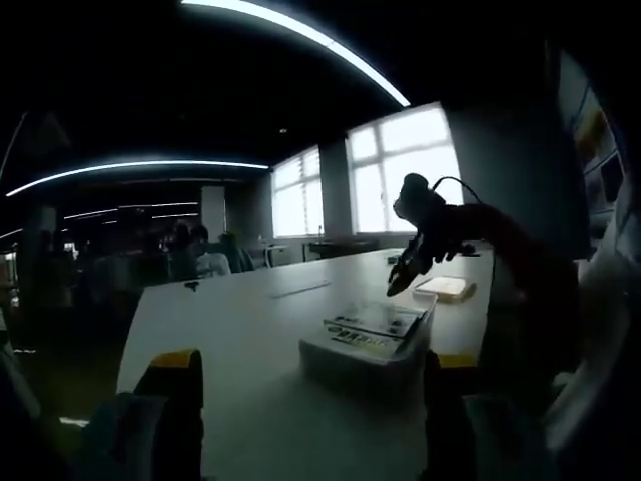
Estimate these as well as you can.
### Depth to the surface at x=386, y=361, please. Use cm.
19.2 centimeters

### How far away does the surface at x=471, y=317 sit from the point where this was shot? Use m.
0.368 meters

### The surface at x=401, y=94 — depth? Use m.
1.797 meters

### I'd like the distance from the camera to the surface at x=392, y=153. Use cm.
263.2 centimeters

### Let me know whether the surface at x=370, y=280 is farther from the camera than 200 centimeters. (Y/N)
N

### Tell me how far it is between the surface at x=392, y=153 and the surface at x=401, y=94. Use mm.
942 millimeters

